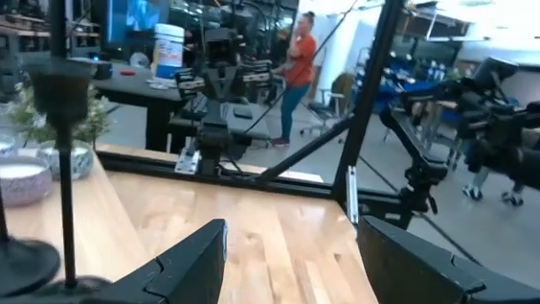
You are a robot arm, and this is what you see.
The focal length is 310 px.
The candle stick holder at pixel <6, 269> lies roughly 9 inches from the fingertips.
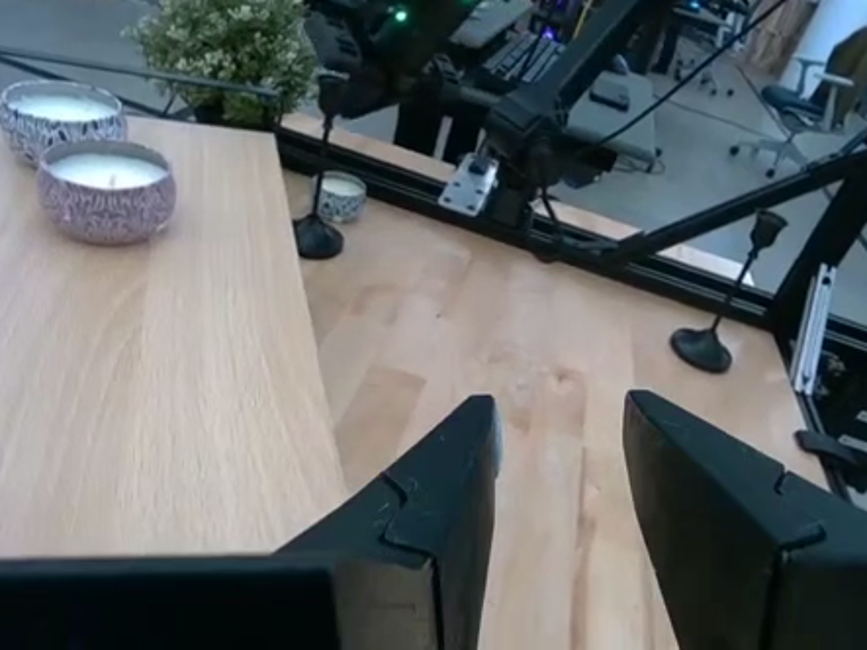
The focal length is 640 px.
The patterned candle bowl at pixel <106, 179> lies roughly 12 inches from the fingertips.
